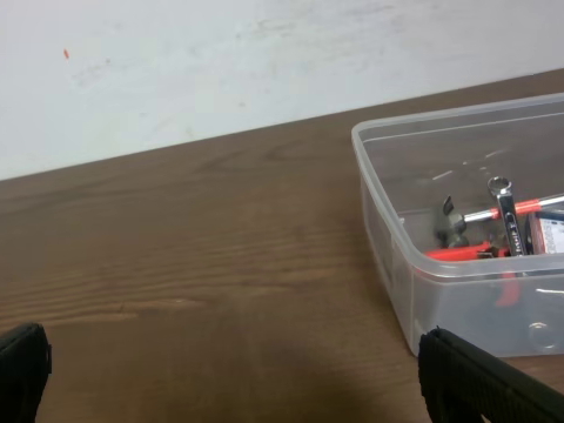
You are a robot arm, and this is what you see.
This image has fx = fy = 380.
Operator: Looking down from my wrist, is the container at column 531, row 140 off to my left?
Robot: No
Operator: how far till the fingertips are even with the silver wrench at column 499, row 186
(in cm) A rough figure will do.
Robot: 23 centimetres more.
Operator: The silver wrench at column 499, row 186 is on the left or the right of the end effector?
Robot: Right!
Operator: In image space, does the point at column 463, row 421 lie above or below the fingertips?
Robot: The point at column 463, row 421 appears below the fingertips in the photo.
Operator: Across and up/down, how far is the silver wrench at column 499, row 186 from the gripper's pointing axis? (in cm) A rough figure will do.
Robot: It's 22 centimetres right and 5 centimetres down.
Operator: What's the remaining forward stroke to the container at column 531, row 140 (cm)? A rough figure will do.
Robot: Close to 25 centimetres.
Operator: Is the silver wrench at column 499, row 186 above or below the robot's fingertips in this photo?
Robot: In the photo, the silver wrench at column 499, row 186 is above the robot's fingertips.
